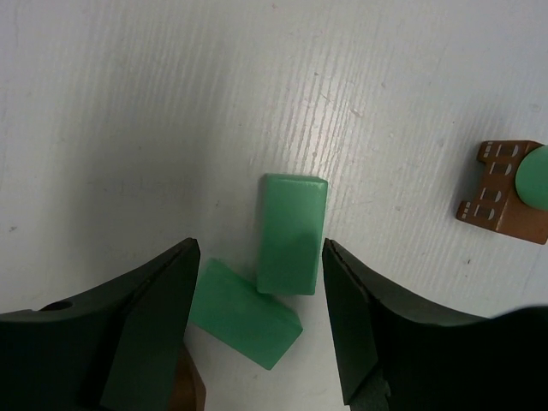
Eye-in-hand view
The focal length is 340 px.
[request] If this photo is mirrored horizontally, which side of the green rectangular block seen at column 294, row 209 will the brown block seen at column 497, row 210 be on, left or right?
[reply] left
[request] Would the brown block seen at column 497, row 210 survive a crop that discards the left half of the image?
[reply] yes
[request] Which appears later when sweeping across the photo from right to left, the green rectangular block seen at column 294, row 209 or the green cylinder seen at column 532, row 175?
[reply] the green rectangular block
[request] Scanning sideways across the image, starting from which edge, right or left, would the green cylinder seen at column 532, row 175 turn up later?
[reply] left
